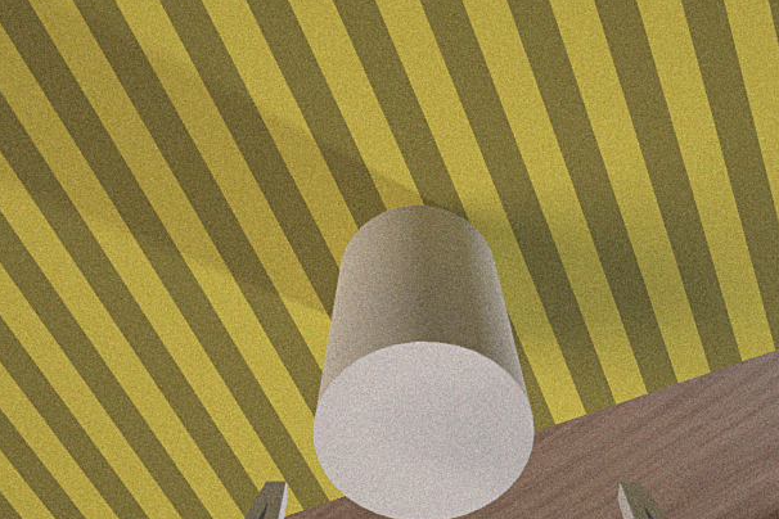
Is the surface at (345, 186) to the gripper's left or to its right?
Left for the surface at (345, 186).

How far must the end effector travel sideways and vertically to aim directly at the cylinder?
Adjust 0.6 cm to the left and 1.0 cm up.

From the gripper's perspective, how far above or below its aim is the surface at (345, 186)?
Around 2.0 cm up, I think.

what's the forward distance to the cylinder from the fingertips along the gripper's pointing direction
It's 2.5 cm.

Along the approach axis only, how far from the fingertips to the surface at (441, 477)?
About 2.4 cm, forward only.

